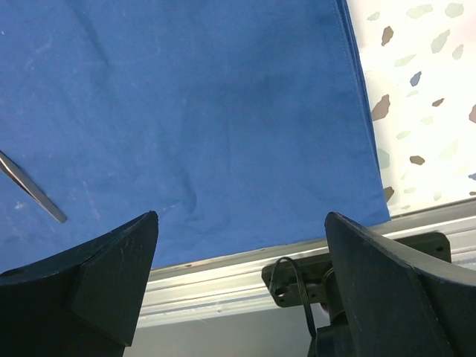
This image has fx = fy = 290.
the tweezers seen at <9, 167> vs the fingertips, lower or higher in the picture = higher
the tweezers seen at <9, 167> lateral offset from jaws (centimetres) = 23.8 left
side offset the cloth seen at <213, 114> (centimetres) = 2.4 left
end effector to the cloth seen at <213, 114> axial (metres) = 0.122
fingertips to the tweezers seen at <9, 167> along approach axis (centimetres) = 11.8
